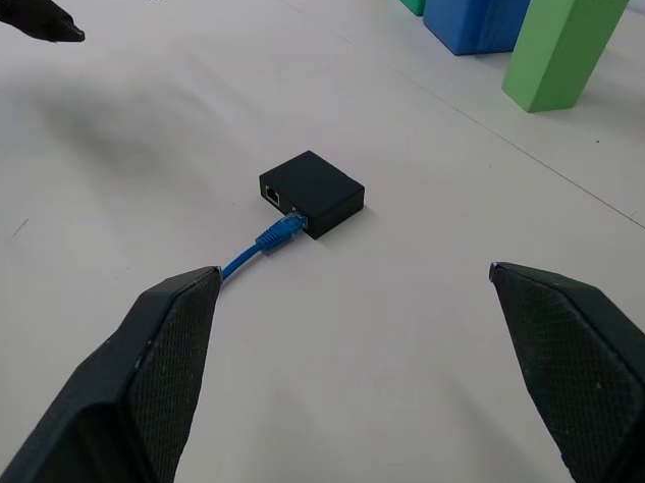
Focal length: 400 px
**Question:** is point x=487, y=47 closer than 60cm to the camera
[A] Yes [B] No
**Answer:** A

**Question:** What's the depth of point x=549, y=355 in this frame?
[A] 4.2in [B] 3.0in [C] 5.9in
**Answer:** B

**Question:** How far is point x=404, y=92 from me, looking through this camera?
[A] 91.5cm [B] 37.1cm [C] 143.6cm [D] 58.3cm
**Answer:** B

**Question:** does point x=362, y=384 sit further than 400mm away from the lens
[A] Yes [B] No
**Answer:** B

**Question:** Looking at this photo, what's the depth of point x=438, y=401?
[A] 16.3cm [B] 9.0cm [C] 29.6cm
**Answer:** A

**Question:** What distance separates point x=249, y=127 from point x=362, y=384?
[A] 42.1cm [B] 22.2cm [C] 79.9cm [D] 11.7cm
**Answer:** B

